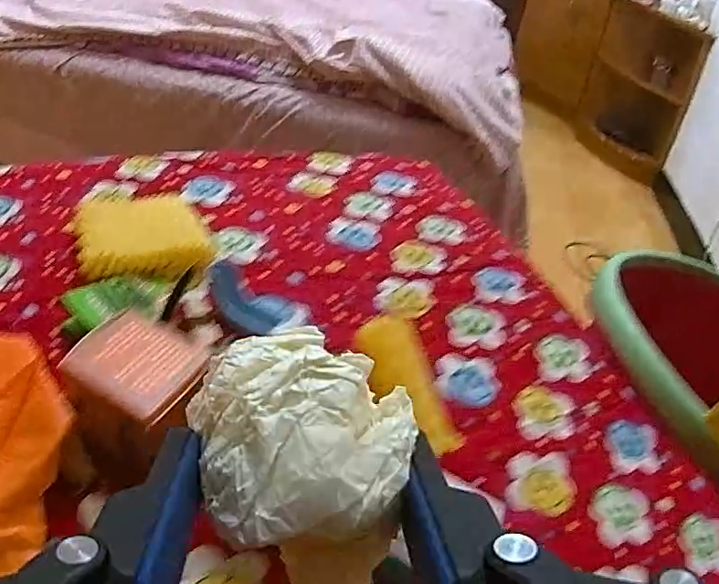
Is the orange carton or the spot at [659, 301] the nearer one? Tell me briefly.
the orange carton

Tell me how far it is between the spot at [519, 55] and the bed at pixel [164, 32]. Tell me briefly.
About 2497 mm.

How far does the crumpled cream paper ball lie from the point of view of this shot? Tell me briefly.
100 mm, roughly.

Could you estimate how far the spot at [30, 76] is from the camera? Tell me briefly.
Somewhere near 995 mm.

